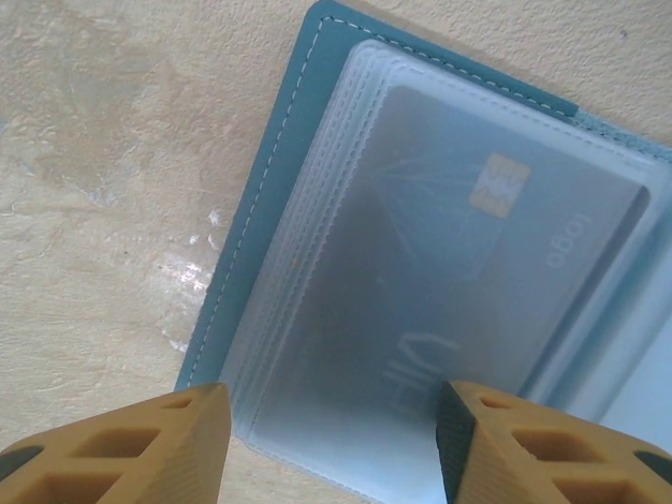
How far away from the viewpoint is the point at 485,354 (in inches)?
3.58

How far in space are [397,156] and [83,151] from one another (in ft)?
0.257

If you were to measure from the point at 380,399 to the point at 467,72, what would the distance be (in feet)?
0.241

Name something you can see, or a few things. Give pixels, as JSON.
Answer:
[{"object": "clear sleeves", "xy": [315, 316]}]

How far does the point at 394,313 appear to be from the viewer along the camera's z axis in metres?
0.091

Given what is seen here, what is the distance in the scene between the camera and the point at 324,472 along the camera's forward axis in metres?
0.104

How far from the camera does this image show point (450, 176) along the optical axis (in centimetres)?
8.4

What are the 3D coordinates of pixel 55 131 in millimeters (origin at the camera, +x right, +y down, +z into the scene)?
(-70, -30, 104)

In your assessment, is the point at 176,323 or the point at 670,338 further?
the point at 176,323

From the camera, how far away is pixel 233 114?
9.8 cm

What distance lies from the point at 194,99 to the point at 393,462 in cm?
9.8

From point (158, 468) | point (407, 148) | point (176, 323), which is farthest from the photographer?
point (176, 323)

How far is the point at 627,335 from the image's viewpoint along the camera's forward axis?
0.089 m

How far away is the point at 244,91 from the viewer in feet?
0.315

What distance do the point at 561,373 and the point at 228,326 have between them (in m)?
0.078

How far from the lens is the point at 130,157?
0.103 m

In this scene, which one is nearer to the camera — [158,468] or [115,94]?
[158,468]

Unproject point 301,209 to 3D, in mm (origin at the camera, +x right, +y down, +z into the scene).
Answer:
(-8, -9, 92)
